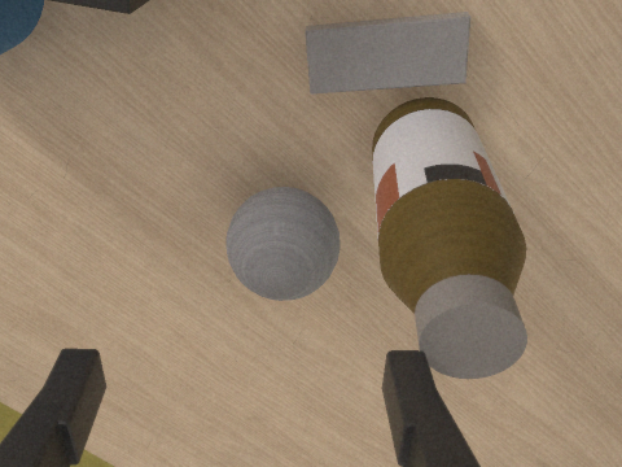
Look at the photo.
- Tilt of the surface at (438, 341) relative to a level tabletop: 0 deg
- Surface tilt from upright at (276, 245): 56 deg
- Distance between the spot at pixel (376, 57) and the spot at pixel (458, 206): 92 mm
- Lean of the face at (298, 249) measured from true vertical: 54 deg
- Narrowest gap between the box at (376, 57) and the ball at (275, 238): 45 mm
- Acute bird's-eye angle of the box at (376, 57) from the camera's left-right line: 4 deg
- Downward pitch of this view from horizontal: 56 deg
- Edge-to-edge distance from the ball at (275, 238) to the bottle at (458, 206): 26 mm
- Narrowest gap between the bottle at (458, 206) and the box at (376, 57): 9 mm
